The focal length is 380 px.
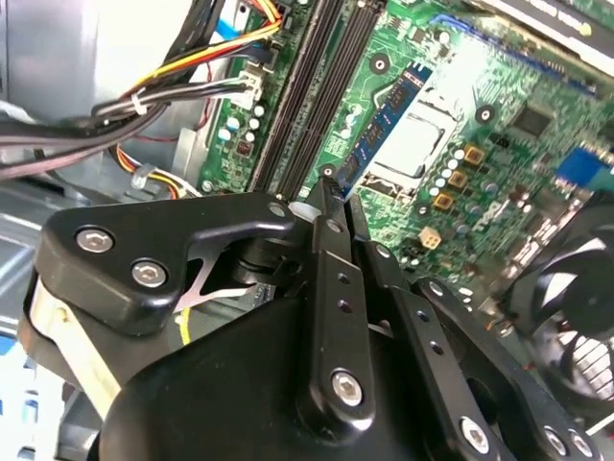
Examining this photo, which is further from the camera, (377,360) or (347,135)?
(347,135)

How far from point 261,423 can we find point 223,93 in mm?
174

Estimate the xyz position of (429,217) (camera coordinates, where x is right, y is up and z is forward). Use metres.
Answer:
(0.091, 0.007, 0.280)

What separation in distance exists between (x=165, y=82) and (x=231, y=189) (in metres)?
0.098

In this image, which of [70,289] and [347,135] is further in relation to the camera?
[347,135]

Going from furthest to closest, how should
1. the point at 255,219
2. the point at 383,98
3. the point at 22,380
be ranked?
the point at 383,98
the point at 22,380
the point at 255,219

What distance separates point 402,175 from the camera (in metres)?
0.256

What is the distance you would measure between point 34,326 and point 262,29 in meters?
0.162

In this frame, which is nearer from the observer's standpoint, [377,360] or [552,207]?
[377,360]

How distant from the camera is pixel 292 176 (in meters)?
0.260

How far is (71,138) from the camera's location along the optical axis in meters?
0.179

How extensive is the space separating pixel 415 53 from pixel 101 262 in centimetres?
21.2

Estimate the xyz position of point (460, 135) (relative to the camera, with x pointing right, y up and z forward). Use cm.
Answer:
(10.1, 6.0, 24.7)

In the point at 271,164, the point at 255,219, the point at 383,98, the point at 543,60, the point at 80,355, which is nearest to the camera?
the point at 80,355

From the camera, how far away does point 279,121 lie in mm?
238

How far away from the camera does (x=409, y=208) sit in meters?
0.277

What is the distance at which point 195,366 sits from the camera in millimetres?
65

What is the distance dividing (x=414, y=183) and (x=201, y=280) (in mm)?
193

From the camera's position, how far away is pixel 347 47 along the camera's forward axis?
0.217 m

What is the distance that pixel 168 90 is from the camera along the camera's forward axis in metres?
0.185

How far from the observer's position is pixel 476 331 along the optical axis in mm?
108

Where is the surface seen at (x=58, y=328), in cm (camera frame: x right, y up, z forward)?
(-5.0, -2.1, 7.6)

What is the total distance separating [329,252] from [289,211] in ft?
0.068
